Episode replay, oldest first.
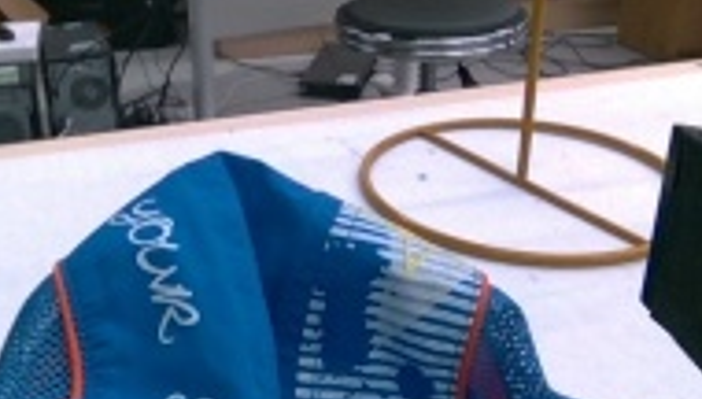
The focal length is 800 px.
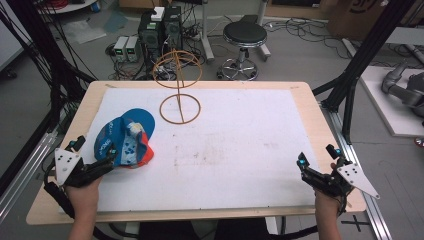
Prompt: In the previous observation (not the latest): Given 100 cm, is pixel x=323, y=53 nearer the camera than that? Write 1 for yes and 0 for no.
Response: 0

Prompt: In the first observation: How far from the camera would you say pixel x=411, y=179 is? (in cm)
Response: 43.0 cm

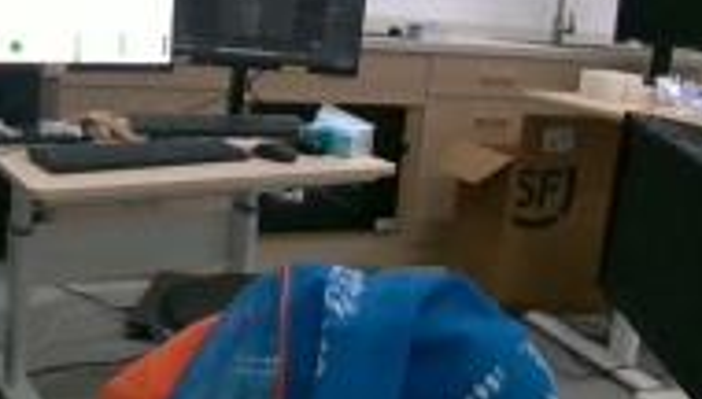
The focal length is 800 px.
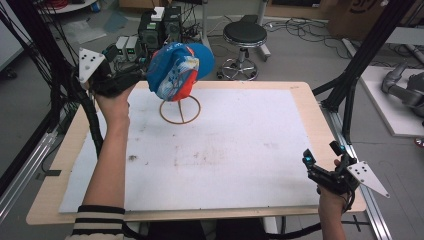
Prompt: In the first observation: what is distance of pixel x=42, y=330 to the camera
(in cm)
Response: 18.2 cm

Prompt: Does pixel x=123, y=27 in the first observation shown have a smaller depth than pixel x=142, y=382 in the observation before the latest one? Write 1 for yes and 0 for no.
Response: 0

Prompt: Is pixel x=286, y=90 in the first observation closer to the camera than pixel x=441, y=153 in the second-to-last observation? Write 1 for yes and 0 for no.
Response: 1

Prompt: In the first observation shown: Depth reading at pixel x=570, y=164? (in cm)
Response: 44.9 cm

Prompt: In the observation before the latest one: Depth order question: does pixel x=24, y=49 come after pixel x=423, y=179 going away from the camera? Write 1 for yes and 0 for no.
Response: 0

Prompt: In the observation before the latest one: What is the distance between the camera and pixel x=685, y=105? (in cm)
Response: 236.4 cm

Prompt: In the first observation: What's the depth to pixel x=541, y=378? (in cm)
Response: 21.7 cm

